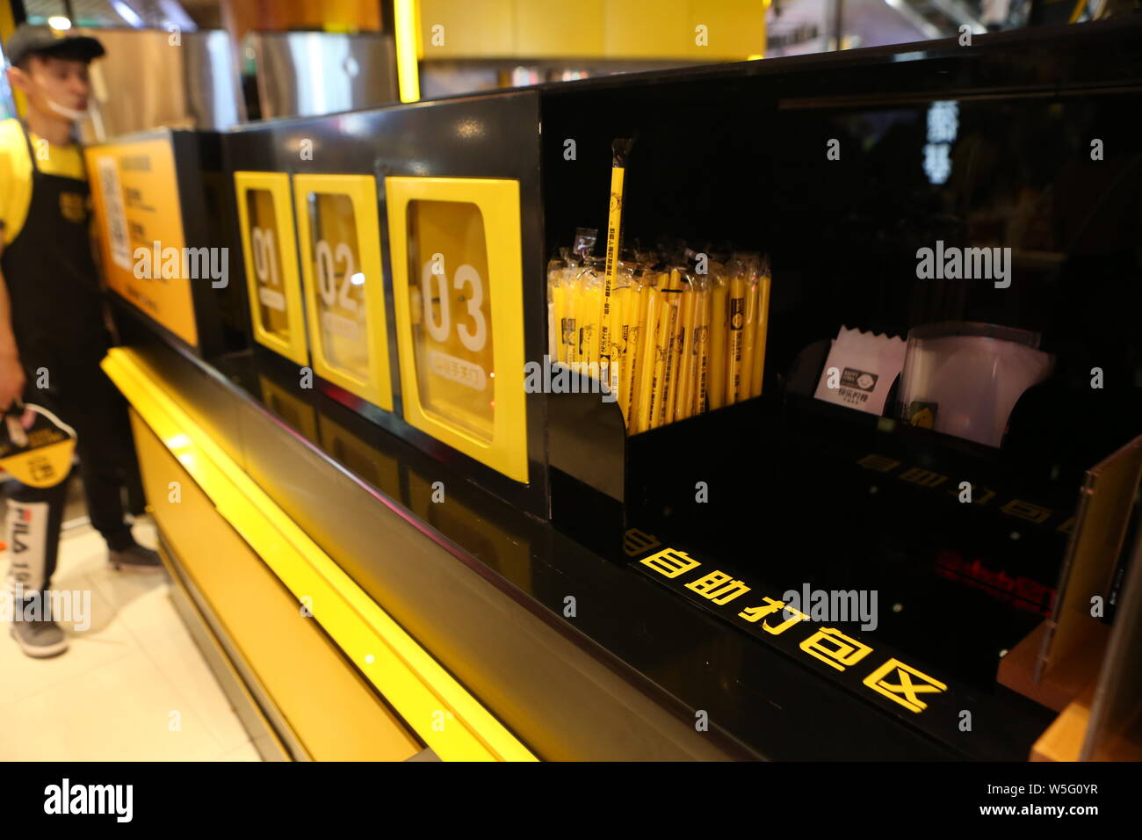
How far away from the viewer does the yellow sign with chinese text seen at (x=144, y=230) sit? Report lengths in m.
The yellow sign with chinese text seen at (x=144, y=230) sits about 1.63 metres away.

